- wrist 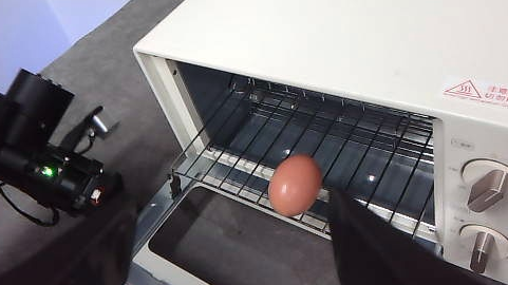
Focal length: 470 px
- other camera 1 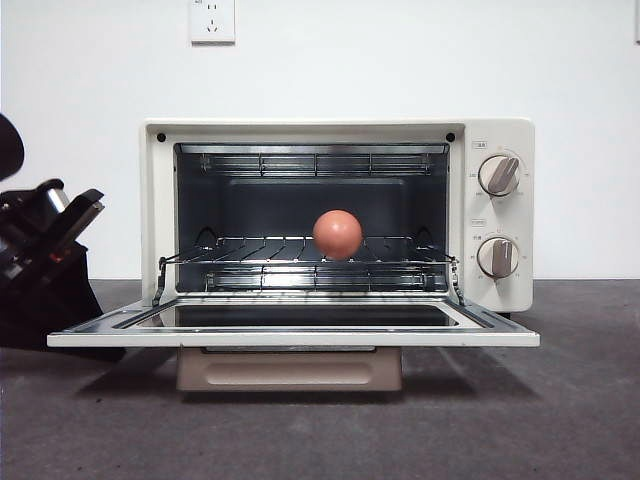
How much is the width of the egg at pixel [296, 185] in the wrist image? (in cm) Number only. 4.5
